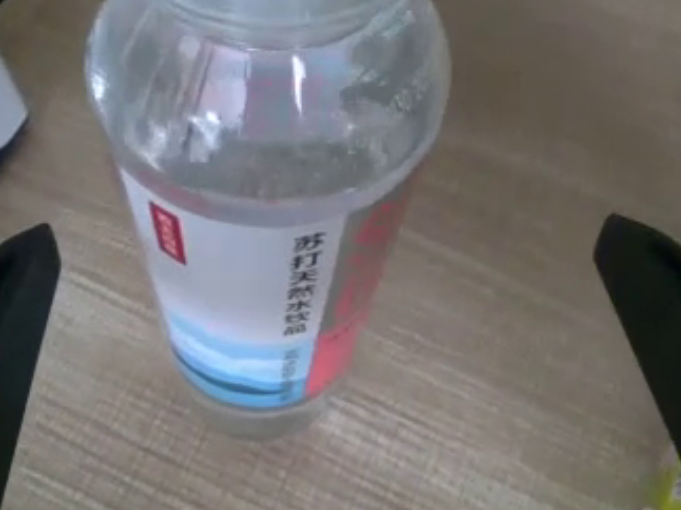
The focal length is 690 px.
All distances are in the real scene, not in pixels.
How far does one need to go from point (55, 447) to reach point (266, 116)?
0.176 metres

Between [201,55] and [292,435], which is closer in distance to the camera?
[201,55]

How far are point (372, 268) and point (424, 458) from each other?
127mm

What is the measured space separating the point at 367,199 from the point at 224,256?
0.024m

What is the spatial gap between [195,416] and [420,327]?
3.45 inches

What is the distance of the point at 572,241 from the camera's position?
28.0 centimetres

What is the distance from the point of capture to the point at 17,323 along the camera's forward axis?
0.316 ft

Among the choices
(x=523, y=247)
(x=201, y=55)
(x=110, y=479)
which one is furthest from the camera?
(x=523, y=247)

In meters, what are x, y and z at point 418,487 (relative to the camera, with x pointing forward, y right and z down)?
(0.231, 0.026, 0.078)

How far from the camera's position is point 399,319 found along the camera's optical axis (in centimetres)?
25.7

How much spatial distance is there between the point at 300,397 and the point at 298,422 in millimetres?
32

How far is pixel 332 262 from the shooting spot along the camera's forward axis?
11.3cm

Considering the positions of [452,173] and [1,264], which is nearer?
[1,264]

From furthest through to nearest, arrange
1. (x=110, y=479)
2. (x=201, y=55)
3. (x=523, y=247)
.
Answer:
(x=523, y=247)
(x=110, y=479)
(x=201, y=55)

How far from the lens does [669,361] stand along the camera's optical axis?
0.102 meters

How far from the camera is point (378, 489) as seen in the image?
22.8 centimetres

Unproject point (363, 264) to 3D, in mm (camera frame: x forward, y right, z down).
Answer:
(123, 4, 2)

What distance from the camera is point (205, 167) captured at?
92mm

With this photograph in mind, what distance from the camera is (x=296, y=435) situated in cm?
23.2

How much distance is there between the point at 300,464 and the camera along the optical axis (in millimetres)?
228

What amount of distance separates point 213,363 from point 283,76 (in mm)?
87

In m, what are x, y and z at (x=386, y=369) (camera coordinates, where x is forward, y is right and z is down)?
(0.247, 0.016, 0.041)

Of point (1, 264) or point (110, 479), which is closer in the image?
point (1, 264)
